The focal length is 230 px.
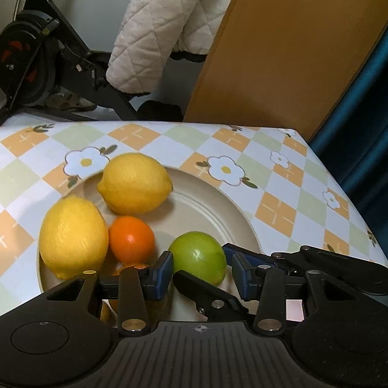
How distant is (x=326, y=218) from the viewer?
317 mm

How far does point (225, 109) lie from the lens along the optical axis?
514mm

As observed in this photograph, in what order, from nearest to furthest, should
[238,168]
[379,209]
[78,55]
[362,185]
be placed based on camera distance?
[238,168]
[379,209]
[362,185]
[78,55]

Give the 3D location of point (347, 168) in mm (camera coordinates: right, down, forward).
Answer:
(369, -65, 464)

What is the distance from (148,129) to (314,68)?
374 millimetres

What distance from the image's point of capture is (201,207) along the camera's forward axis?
24.5cm

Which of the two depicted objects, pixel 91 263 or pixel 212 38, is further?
pixel 212 38

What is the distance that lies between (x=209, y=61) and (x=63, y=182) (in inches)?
15.21

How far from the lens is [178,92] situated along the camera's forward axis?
3.676 feet

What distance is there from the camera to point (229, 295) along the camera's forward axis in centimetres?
12.6

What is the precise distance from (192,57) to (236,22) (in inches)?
10.24

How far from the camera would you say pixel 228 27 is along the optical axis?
37.2cm

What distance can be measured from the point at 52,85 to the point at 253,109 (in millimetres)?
895

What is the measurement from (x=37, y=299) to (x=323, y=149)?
1.975 ft

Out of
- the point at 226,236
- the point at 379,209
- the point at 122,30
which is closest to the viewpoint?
the point at 226,236

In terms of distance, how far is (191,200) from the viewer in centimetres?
24.7

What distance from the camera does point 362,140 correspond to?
420 mm

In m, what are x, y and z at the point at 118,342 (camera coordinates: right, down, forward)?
(-0.021, 0.040, 0.051)

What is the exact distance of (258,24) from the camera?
0.35 m

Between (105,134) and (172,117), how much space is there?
854 millimetres

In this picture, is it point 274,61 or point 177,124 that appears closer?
point 177,124

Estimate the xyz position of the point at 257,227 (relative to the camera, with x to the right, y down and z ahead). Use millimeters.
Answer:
(75, 40, 263)

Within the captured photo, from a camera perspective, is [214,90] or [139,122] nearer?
[139,122]
